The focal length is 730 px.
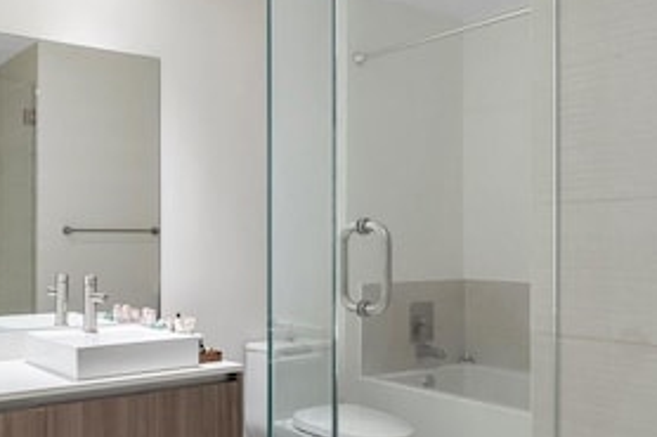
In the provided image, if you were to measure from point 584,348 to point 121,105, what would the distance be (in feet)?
6.70

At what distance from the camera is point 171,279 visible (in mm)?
3173

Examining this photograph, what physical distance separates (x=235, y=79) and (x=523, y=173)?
77.4 inches

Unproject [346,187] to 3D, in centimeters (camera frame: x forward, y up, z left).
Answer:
(152, 6, -3)

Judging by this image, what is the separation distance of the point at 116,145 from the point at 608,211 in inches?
77.3

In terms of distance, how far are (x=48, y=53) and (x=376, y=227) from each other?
1.85 m

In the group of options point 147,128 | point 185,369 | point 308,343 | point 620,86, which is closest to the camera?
point 308,343

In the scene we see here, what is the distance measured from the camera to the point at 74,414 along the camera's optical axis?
88.9 inches

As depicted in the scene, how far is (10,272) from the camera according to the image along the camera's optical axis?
2650mm

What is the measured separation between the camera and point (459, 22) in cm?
174

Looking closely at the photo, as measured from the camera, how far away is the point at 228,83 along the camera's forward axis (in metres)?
3.47

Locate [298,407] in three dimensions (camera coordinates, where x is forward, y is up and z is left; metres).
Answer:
(1.45, -0.38, 0.06)

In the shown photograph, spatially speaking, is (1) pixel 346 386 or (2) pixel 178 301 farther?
(2) pixel 178 301

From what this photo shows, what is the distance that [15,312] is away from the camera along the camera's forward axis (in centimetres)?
264

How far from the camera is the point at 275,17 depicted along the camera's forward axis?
1480 mm

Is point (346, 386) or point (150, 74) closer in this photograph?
point (346, 386)

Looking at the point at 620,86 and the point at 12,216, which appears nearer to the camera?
the point at 620,86

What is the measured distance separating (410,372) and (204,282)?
1854 mm

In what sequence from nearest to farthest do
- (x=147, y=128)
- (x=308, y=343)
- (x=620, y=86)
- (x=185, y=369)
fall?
(x=308, y=343) < (x=620, y=86) < (x=185, y=369) < (x=147, y=128)

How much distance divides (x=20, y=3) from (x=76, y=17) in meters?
0.24

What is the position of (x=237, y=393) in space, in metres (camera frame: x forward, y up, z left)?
(2.73, -0.66, 0.35)

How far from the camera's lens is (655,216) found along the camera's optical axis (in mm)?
1720

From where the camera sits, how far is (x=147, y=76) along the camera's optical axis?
311 cm
